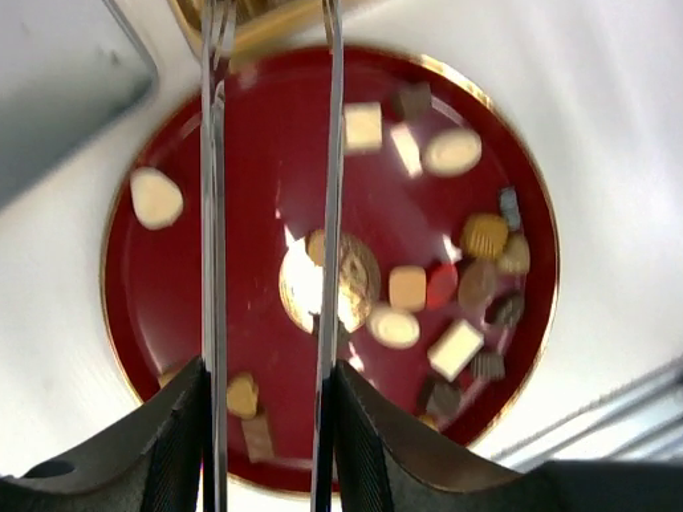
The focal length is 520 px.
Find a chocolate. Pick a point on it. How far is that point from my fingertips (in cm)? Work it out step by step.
Where the fingertips would meet: at (267, 370), depth: about 14.9 cm
Chocolate: at (483, 236), depth: about 34.4 cm
Ahead = object depth - fingertip depth = 34.4 - 14.9 = 19.5 cm
Right of the fingertips: about 13.8 cm
Down from the fingertips: about -6.4 cm
Straight-line distance = sqrt(ahead^2 + right^2 + down^2) = sqrt(19.5^2 + 13.8^2 + (-6.4)^2) = 24.7 cm
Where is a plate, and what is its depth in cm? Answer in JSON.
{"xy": [406, 214], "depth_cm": 35.4}
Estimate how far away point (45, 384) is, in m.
0.368
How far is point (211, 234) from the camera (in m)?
0.349
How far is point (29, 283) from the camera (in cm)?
35.3
